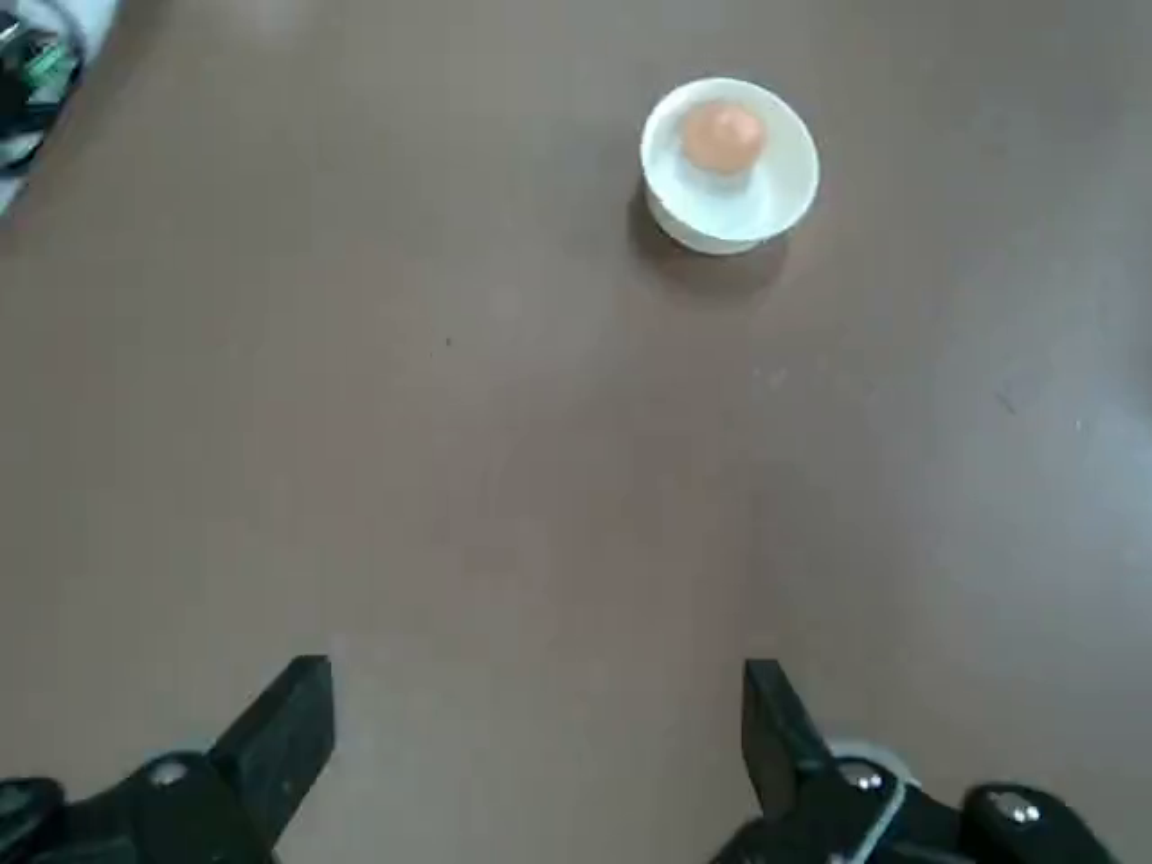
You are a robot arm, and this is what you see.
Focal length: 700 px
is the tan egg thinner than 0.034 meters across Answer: no
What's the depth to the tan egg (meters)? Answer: Around 0.472 meters.
